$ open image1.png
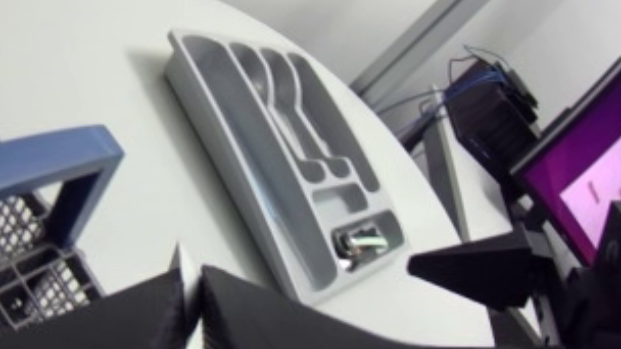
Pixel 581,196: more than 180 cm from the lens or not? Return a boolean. false
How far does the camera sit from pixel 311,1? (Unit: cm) 100.7
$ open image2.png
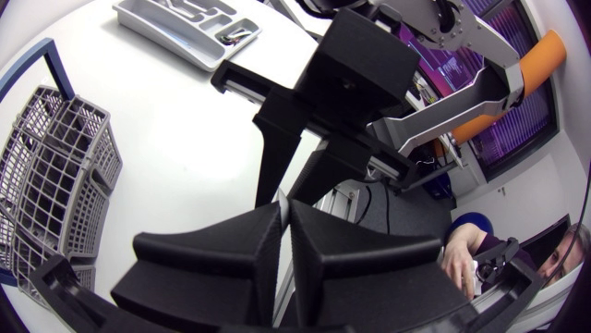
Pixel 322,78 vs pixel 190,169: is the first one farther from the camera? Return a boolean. false
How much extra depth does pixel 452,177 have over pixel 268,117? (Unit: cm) 230.4
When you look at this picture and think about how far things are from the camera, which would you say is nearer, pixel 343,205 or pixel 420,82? pixel 343,205
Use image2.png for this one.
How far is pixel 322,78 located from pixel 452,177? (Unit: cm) 344.2
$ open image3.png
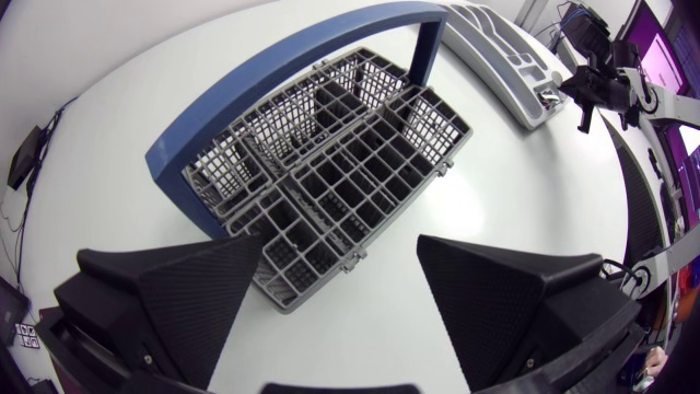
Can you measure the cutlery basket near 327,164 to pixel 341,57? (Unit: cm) 12.2
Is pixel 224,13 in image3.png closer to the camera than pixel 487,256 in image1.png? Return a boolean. false
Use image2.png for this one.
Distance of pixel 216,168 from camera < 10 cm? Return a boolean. false
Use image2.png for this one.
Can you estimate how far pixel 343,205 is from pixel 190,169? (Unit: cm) 27.5
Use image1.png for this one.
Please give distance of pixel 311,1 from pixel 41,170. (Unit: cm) 96.9
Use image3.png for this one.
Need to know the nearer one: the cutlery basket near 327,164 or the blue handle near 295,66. blue handle
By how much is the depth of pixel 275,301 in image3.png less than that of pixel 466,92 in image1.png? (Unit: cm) 120.8
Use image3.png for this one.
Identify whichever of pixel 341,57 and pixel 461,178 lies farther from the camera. pixel 461,178
